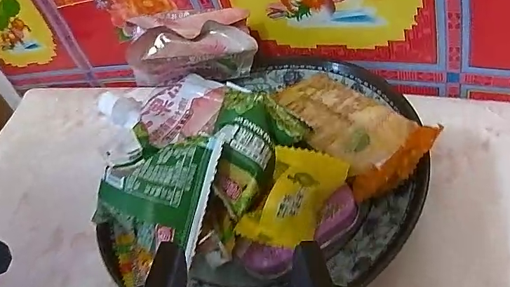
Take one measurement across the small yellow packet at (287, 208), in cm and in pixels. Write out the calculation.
Physical size ≈ 4.4 cm
Edge pixels: (270, 244), (316, 151)
Apparent size = sqrt((316 - 270)^2 + (244 - 151)^2) = 104 px
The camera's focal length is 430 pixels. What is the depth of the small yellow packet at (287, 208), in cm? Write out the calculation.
Distance from the camera = focal length * physical size / apparent size = 430 * 4.4 / 104 = 18.2 cm
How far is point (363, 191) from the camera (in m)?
0.177
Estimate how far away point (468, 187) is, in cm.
18.4
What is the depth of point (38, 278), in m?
0.229
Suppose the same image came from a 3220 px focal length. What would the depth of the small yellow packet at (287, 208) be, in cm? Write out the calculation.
Distance from the camera = focal length * physical size / apparent size = 3220 * 4.4 / 104 = 136.2 cm
